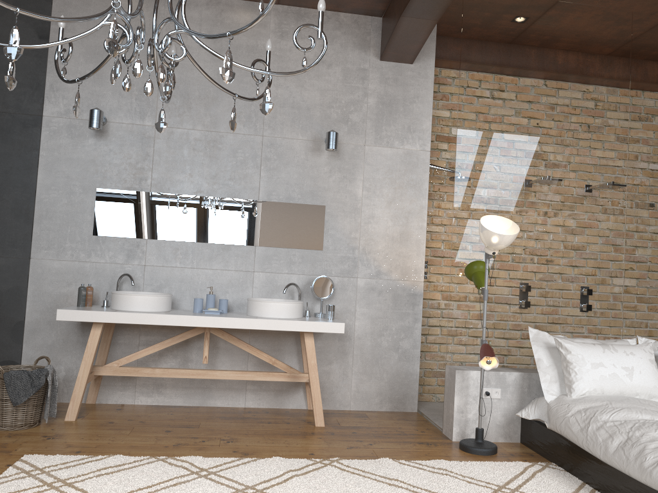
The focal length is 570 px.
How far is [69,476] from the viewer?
289 cm

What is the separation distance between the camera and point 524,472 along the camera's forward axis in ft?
11.1

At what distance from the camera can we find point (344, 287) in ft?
15.7

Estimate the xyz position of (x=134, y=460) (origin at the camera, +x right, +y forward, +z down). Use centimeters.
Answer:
(-108, 318, 119)

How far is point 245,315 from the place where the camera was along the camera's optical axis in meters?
4.34

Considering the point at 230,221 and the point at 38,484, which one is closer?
the point at 38,484

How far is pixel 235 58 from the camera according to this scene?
473cm

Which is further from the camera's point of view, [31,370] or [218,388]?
[218,388]

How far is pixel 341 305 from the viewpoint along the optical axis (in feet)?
15.6

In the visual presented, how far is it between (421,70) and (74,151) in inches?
116

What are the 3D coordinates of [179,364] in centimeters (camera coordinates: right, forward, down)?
(-120, 456, 94)

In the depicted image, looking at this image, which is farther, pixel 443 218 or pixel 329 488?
pixel 443 218

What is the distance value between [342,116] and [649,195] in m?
2.54

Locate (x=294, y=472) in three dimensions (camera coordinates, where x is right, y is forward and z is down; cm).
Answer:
(-19, 313, 124)

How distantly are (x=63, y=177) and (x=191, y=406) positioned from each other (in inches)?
81.9

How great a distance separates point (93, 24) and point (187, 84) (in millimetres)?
874

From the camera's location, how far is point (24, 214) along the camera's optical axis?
427 centimetres

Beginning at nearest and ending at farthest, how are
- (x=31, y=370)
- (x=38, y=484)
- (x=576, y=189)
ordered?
(x=38, y=484)
(x=31, y=370)
(x=576, y=189)

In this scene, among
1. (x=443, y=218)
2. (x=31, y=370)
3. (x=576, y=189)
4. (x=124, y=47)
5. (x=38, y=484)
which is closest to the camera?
(x=124, y=47)

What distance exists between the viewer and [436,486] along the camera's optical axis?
3.06 metres

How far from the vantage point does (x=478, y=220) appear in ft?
14.1

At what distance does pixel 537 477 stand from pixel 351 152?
2.82m

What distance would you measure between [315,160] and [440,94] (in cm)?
151
